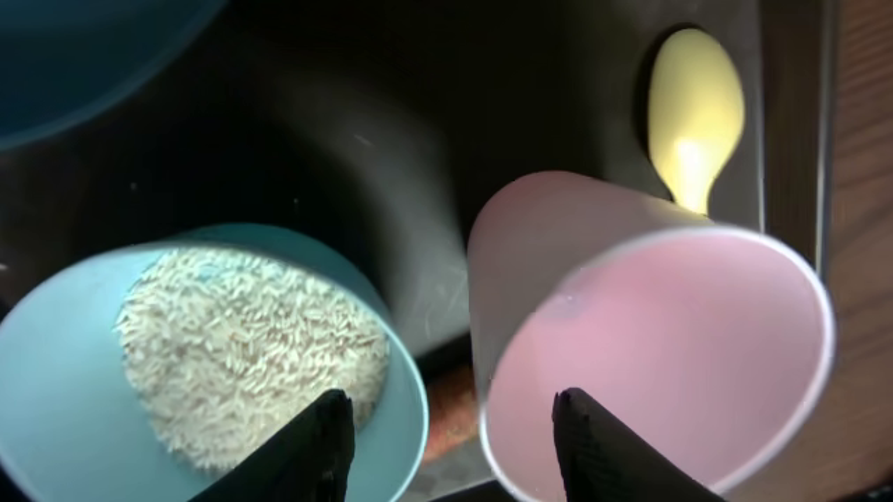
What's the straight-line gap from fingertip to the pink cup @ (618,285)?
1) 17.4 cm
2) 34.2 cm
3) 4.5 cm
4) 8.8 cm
4
